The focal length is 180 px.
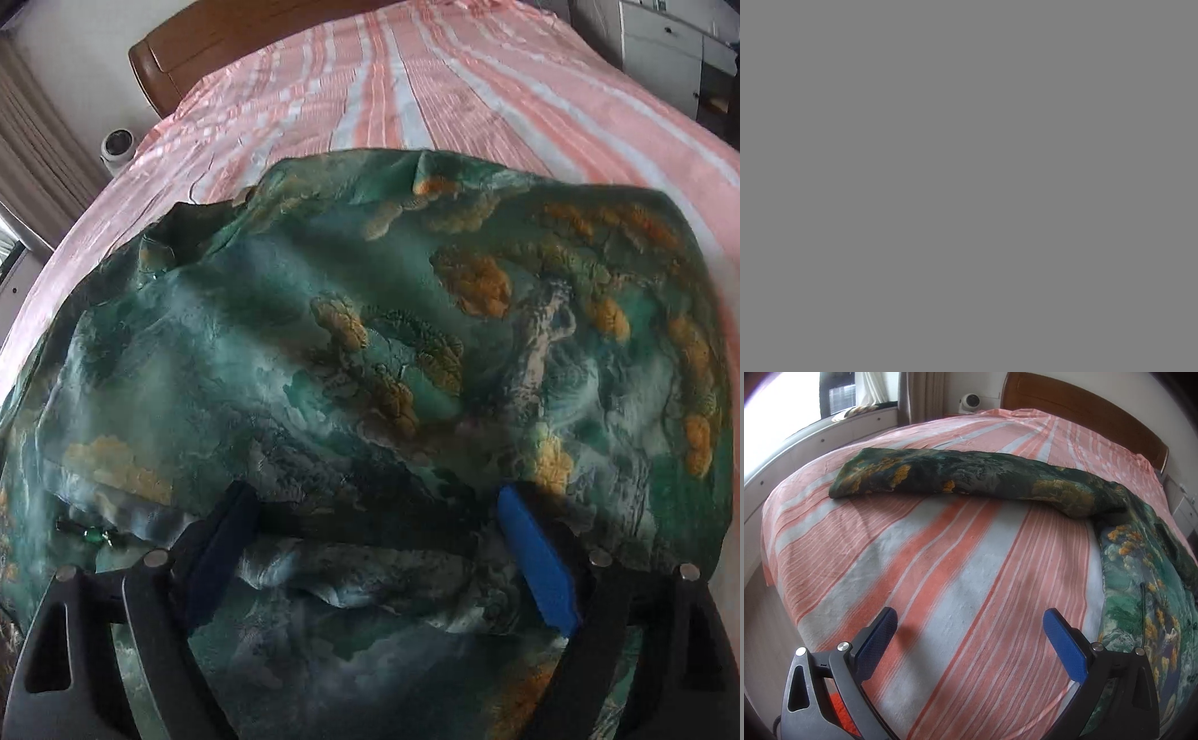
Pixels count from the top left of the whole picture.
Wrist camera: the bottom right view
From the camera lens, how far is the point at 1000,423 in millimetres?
531

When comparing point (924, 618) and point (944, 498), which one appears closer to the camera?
point (924, 618)

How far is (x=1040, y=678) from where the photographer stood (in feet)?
0.294

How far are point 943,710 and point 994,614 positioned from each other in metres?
0.073

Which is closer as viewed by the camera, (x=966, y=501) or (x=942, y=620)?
(x=942, y=620)

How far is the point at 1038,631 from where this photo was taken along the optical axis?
109mm

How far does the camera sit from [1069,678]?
88 millimetres

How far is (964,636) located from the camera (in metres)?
0.104

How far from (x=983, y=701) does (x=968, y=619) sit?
56mm

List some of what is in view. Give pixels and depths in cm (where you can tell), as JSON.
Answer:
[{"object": "wooden headboard", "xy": [1084, 414]}, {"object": "striped bedspread", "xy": [957, 575], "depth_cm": 13.0}]

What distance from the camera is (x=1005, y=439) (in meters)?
0.389

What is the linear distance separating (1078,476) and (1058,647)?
0.311 meters

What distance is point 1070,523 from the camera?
0.616ft

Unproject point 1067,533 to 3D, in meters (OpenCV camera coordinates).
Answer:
(0.111, -0.032, 0.175)

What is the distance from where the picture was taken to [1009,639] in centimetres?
10.5

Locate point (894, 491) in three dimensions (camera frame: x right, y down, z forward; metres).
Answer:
(-0.080, -0.074, 0.165)

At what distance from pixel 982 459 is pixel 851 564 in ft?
0.656

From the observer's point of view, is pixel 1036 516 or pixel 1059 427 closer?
pixel 1036 516
